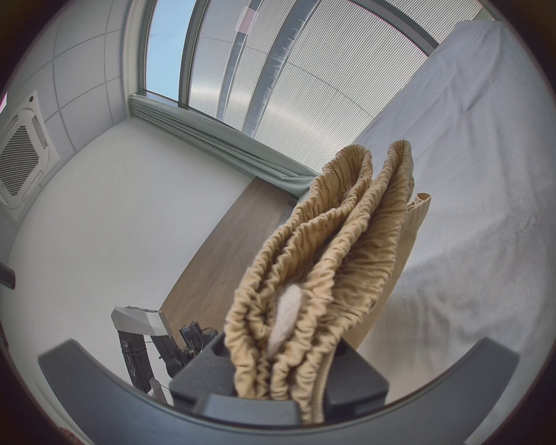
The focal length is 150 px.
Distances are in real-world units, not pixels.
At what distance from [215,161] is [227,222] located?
736mm

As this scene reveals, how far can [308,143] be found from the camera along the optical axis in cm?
110.6

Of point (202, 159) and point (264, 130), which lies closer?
point (264, 130)

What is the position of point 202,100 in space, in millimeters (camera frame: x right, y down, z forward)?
(-728, -1195, 1111)

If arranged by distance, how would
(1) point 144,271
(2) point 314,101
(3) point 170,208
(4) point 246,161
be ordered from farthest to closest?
(4) point 246,161 > (3) point 170,208 > (2) point 314,101 > (1) point 144,271

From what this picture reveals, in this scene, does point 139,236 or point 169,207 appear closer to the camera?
point 139,236

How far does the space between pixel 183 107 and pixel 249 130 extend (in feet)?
2.920

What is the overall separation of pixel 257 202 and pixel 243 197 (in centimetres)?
12.3

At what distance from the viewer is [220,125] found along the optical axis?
1126mm

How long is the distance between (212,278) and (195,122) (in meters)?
1.355

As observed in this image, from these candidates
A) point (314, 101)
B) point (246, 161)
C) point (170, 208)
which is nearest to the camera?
point (314, 101)

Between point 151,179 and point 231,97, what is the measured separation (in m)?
0.996

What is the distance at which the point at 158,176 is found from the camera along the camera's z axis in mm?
1089

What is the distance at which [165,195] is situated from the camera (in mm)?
1040

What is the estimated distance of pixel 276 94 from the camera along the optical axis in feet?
3.000

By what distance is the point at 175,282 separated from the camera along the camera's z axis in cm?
78.5

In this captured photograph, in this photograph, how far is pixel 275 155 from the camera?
1.192 m

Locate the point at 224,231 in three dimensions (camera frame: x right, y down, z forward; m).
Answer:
(-0.386, 0.062, 1.052)

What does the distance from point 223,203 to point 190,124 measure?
2.840 ft

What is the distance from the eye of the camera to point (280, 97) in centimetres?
92.1

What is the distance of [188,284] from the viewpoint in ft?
2.614

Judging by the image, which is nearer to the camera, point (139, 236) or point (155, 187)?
point (139, 236)

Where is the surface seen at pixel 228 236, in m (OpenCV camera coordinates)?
(-0.350, 0.098, 1.044)
